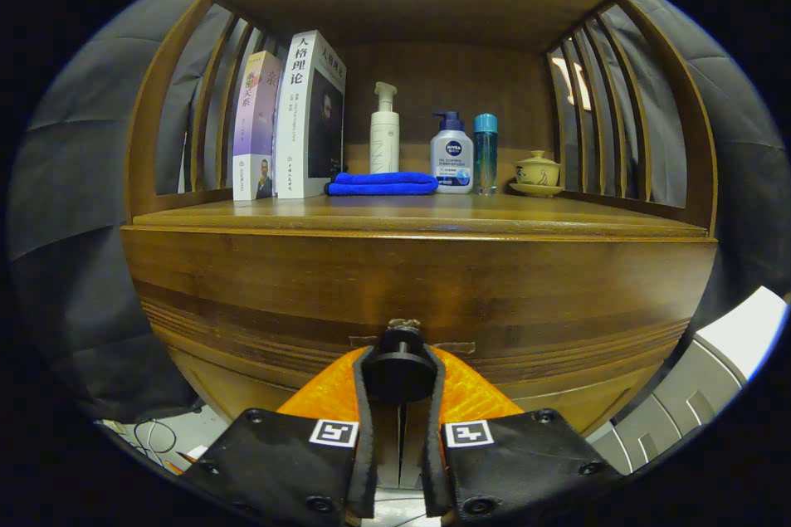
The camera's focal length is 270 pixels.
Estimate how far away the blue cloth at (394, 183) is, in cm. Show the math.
Actual size ≈ 13.6 cm
Edge pixels: (328, 184), (437, 183)
Size in pixels = sqrt((437 - 328)^2 + (184 - 183)^2) = 109 px
Depth = focal length * actual size / size in pixels = 270 * 13.6 / 109 = 33.7 cm
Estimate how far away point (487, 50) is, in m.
0.405
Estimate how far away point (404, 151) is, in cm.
47.1
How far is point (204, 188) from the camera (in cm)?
27.3
